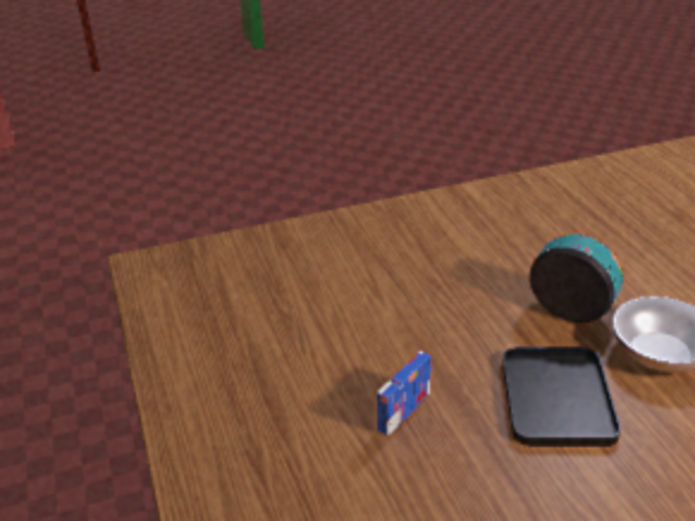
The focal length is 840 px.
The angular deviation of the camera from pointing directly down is 55 deg.
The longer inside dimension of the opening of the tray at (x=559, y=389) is 10.9 centimeters.
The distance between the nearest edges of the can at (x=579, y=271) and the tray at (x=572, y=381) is 3.8 centimeters.
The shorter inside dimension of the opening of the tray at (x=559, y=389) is 8.5 centimeters.
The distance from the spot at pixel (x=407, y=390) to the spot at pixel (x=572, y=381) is 15.8 centimeters.
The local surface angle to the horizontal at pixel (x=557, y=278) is 90 deg.
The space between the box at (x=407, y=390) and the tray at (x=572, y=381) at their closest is 6.8 centimeters.
